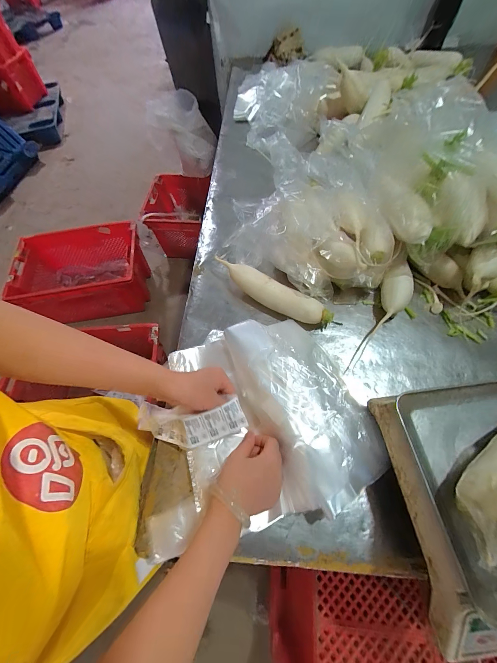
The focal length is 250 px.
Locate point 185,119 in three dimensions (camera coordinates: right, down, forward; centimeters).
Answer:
(-35.6, -119.6, 143.4)

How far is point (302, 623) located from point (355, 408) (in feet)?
2.097

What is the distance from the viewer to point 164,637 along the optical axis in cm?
23.9

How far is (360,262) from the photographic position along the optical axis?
0.487 metres

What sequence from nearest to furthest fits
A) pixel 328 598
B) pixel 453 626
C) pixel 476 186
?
pixel 453 626
pixel 476 186
pixel 328 598

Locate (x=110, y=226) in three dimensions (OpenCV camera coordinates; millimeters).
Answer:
(-819, -626, 1508)

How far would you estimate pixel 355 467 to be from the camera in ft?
1.189

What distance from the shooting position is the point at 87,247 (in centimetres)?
161.4

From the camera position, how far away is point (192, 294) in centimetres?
62.2

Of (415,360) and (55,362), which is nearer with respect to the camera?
(55,362)

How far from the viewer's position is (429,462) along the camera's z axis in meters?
0.335

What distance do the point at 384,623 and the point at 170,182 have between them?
2197 mm

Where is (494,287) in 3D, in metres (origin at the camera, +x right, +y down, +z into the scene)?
(0.519, -0.092, 0.536)

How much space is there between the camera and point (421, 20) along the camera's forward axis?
1.173 meters

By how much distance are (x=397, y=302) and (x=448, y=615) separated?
0.448 meters

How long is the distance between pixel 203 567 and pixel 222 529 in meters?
0.038

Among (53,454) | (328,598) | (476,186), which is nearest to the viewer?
(53,454)

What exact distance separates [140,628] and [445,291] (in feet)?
2.416

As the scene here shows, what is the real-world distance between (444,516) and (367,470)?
0.093 m

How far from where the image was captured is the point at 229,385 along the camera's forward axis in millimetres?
418

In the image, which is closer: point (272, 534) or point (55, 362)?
point (55, 362)

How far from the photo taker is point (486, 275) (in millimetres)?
473
